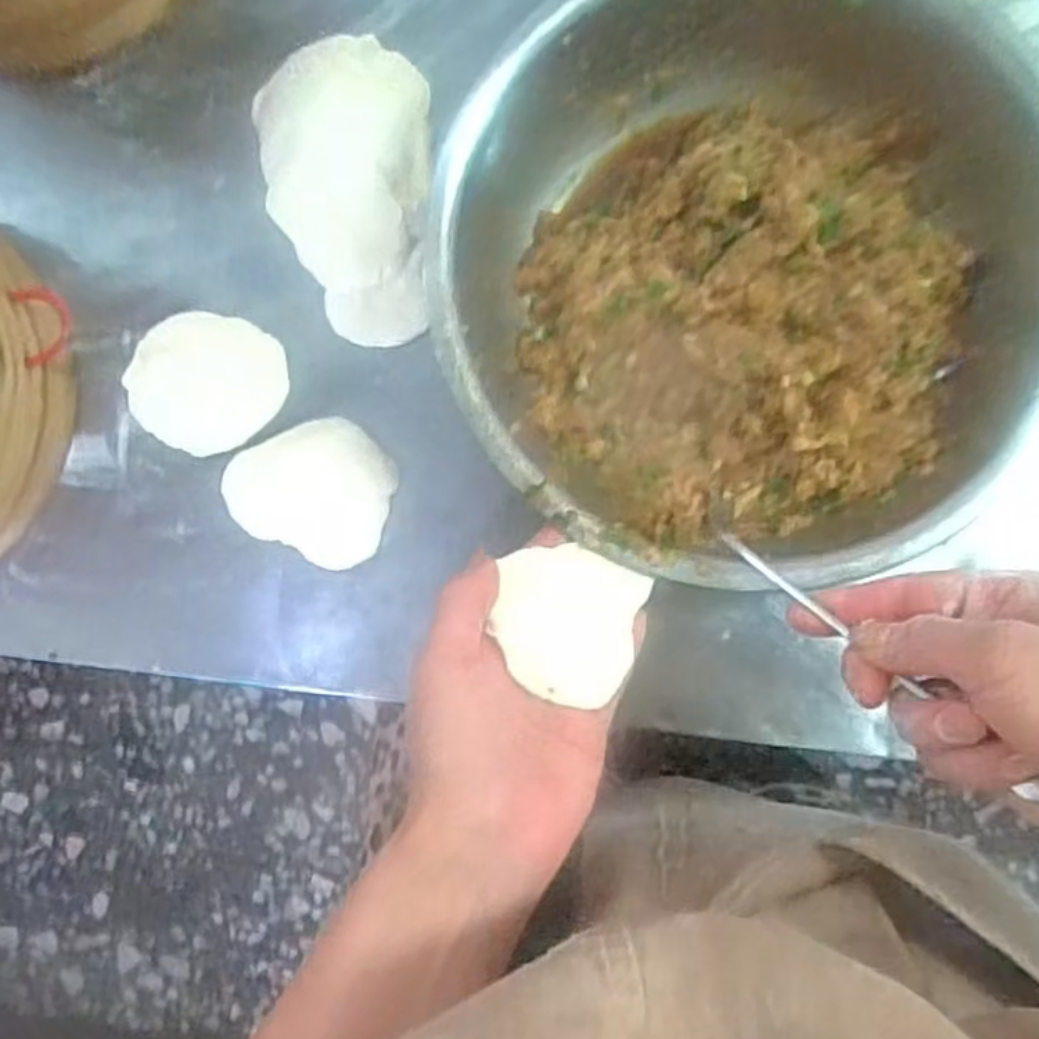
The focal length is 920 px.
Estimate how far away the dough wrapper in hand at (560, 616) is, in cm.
37.5
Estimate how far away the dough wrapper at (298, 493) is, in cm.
47.1
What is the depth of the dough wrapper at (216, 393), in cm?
47.3
